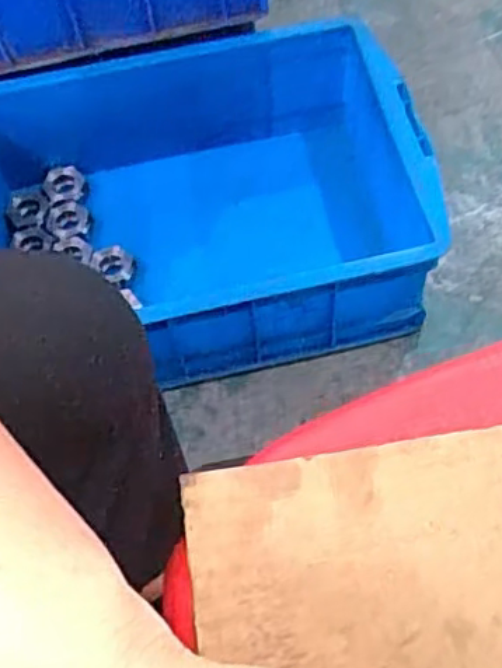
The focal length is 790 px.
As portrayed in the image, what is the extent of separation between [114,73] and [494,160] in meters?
0.438

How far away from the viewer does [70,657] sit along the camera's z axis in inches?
6.65

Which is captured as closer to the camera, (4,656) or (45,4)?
(4,656)

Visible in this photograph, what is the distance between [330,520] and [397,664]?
4.1cm

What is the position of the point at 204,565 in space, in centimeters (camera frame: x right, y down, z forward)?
(-1.3, 6.5, 22.7)

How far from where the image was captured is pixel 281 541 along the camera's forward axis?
0.229 metres

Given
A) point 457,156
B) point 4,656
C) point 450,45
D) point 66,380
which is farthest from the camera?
point 450,45

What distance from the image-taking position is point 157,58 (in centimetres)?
81.6

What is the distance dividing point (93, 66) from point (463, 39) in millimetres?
491

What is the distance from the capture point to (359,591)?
8.76 inches

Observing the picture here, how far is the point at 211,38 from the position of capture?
80.5cm

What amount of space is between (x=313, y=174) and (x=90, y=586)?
2.483 ft

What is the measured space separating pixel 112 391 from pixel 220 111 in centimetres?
59.9

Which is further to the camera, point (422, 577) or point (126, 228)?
point (126, 228)

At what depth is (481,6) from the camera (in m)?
1.015

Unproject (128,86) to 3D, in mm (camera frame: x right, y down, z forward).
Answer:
(-132, -267, 844)

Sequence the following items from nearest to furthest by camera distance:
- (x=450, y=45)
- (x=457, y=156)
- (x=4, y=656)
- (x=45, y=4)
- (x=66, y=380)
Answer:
(x=4, y=656)
(x=66, y=380)
(x=45, y=4)
(x=457, y=156)
(x=450, y=45)

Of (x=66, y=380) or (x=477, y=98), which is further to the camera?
(x=477, y=98)

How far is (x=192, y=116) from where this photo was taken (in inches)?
34.67

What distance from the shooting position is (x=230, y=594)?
0.224 metres

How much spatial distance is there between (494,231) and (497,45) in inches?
11.22

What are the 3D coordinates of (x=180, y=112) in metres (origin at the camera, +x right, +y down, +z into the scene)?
(-0.079, -0.247, 0.875)

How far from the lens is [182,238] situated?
2.953ft
